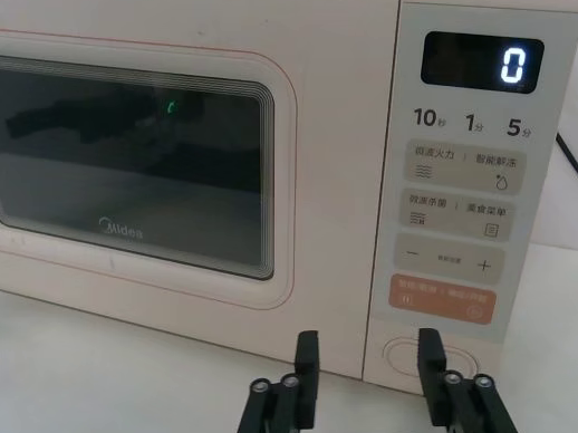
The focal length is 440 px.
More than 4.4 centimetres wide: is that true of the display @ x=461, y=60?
No.
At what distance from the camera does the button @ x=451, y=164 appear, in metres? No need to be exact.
It's about 0.22 metres away.
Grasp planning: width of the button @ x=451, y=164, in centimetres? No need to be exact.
Maybe 2 centimetres.
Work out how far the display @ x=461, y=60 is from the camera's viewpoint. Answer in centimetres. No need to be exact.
Close to 21 centimetres.
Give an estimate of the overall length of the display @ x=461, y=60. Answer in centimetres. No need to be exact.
That's around 5 centimetres.
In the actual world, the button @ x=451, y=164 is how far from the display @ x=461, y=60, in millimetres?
Looks like 51 millimetres.
